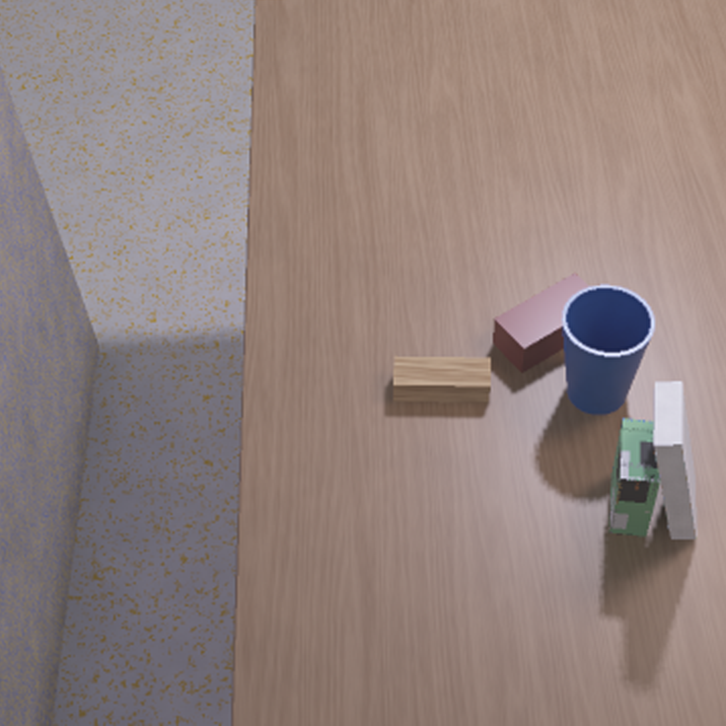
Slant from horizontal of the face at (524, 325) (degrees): 0
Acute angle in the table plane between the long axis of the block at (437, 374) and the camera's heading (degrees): 83
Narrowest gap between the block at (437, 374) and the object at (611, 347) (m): 0.066
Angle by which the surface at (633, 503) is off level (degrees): 90
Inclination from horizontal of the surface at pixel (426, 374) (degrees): 1
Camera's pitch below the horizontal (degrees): 52
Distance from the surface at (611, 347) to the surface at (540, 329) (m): 0.065
